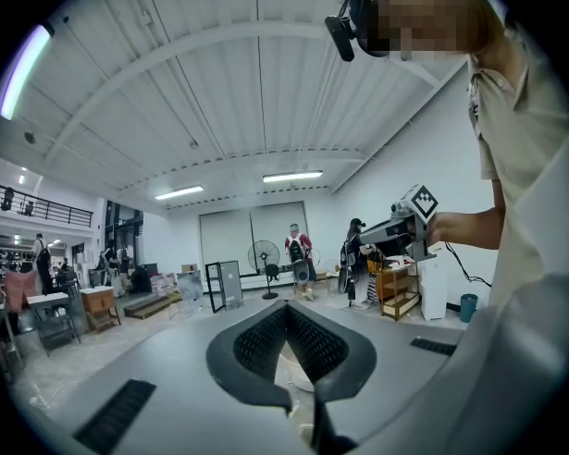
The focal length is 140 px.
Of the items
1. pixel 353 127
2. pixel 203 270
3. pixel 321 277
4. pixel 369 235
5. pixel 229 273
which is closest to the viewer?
pixel 369 235

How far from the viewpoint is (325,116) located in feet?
5.386

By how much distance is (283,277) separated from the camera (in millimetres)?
4059

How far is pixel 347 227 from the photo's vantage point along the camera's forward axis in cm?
385.2

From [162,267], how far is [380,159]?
257.92 inches

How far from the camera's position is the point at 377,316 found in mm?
1574

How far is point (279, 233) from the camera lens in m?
4.312

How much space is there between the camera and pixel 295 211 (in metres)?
4.420

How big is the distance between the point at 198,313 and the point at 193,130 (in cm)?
328.8

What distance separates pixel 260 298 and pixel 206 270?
4.613 ft

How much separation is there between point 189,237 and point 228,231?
4.328ft

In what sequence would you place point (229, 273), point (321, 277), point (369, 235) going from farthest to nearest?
point (321, 277)
point (229, 273)
point (369, 235)

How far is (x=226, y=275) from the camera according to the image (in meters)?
2.566

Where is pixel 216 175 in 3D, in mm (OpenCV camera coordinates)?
(-1454, -1140, 2765)

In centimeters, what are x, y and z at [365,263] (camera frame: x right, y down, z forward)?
(130.2, 56.4, 202.0)

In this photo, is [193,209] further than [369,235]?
Yes

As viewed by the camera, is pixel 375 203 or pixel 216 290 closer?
pixel 375 203

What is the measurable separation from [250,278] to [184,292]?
1936 millimetres

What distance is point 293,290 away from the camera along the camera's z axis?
11.622ft

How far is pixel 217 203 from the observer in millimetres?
4125

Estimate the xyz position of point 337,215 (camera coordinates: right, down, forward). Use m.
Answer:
(1.676, -0.373, 4.301)

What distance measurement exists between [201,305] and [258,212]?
305.0 cm

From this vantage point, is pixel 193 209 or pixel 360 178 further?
pixel 193 209
